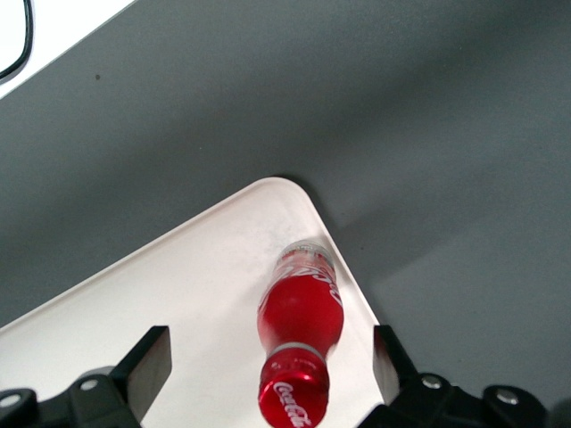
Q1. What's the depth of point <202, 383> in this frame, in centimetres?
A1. Roughly 31.9 cm from the viewpoint.

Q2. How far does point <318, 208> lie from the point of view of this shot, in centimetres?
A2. That's 29.9 cm.

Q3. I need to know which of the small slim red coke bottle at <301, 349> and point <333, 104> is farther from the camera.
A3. Point <333, 104>, I'd say.

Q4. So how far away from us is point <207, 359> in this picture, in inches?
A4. Estimated at 12.5 in.

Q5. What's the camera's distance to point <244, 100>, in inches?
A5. Point <244, 100> sits about 11.5 in away.

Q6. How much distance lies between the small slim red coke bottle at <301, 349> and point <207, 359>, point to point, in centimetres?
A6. approx 20.5 cm

